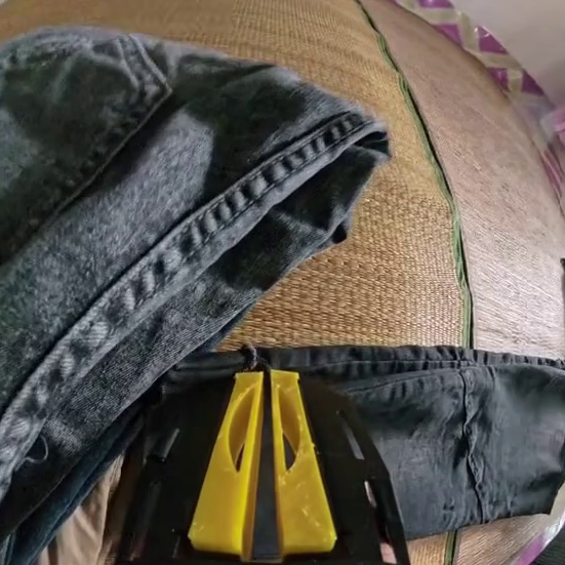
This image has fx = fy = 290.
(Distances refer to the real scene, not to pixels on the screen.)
the point at 90,449 to the point at 476,312 straight line	53.0 centimetres.
the point at 90,449 depth value	13.5 centimetres.
Euclidean distance the point at 494,239 to the point at 194,147	63.0 centimetres.
the point at 194,147 depth from viewpoint	13.2 centimetres.
point-to-point distance the point at 231,159–the point at 319,296	18.9 centimetres.
farther one between the point at 319,296 and the point at 231,159	The point at 319,296.
deeper object, the point at 358,315 vs the point at 476,312	The point at 476,312.
the point at 494,239 distance to camera	53.4 centimetres.
